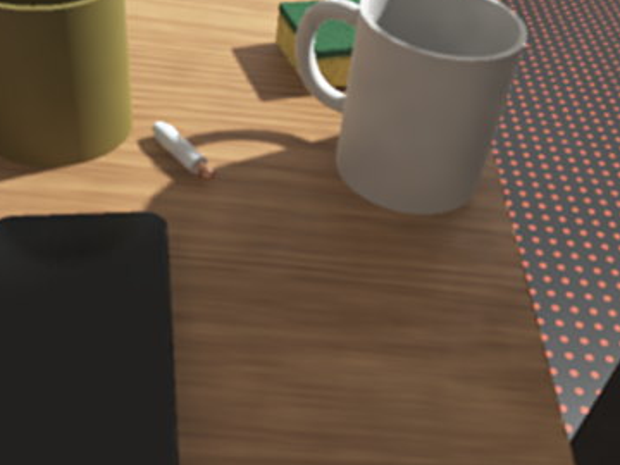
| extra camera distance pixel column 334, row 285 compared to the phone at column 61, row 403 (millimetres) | 66 |
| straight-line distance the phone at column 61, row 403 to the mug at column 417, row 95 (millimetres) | 190 |
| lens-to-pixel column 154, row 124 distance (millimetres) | 387 |
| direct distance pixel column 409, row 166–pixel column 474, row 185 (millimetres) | 45 |
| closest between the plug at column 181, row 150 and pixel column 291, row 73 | plug at column 181, row 150 |
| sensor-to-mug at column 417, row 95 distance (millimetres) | 324 |
